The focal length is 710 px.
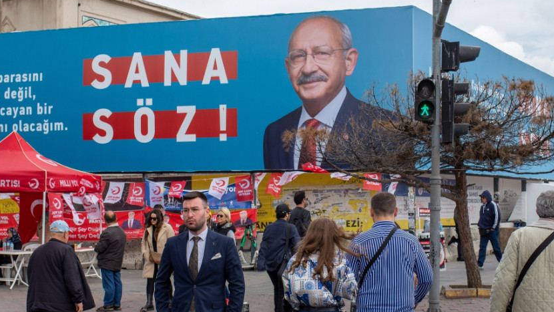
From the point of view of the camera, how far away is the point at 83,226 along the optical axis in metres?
17.8

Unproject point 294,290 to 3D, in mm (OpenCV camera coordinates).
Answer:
(123, 966, 5117)

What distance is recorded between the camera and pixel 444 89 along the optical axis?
405 inches

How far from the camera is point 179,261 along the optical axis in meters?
5.18

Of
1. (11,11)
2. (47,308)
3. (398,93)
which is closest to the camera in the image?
(47,308)

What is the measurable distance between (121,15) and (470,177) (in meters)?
15.4

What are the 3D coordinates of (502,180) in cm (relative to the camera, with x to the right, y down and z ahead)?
(767, 84, 2426)

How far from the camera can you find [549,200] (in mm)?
4887

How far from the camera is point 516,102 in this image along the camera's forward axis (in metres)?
12.4

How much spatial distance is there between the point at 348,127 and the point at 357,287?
1397 centimetres

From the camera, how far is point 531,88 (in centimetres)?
1236

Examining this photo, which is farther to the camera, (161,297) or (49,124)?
(49,124)

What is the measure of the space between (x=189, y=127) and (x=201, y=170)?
1296 mm

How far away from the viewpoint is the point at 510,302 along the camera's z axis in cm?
477

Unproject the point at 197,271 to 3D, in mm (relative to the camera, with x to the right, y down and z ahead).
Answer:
(-575, 834, 5137)

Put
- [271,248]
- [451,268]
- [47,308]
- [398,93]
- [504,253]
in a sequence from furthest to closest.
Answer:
[451,268] > [398,93] > [271,248] > [47,308] > [504,253]

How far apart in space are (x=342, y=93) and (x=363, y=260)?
1480cm

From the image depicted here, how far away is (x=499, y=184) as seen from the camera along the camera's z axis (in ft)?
79.0

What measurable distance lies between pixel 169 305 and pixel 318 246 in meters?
1.17

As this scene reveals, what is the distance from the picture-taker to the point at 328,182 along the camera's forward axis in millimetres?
19259

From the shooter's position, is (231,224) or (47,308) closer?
(47,308)

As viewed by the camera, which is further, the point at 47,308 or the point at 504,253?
the point at 47,308

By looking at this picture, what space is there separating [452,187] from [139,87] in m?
11.5
